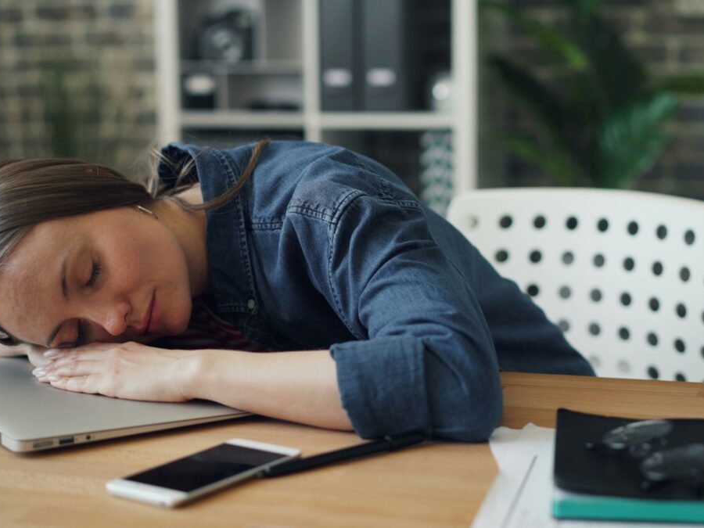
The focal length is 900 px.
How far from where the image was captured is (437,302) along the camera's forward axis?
0.88 meters

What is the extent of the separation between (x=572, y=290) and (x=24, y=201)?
36.6 inches

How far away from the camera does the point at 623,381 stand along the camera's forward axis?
1.00m

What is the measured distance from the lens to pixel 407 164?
3.04 metres

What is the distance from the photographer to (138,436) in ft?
2.85

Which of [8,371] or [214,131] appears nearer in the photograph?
[8,371]

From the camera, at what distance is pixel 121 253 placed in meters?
1.02

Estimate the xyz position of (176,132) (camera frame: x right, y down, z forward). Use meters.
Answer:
(-0.56, -0.42, 2.85)

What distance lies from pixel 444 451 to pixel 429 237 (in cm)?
29

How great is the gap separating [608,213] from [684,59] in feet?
4.87

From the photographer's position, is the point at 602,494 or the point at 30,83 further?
the point at 30,83

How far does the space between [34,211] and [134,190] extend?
5.5 inches

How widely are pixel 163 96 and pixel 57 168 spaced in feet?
6.13

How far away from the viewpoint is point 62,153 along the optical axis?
313cm

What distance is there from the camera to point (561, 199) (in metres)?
1.52

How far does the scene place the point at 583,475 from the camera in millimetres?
672

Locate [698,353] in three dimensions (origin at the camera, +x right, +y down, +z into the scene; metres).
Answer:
(0.53, 0.14, 1.37)

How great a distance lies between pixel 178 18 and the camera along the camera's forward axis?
2848 mm

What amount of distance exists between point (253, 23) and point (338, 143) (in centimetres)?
48

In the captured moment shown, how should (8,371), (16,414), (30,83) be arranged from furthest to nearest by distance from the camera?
(30,83) > (8,371) > (16,414)

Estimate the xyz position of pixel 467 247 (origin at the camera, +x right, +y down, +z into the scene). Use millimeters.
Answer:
(166, -24, 1281)

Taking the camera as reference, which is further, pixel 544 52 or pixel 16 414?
pixel 544 52

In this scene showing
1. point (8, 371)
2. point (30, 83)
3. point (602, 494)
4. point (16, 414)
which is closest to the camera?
point (602, 494)
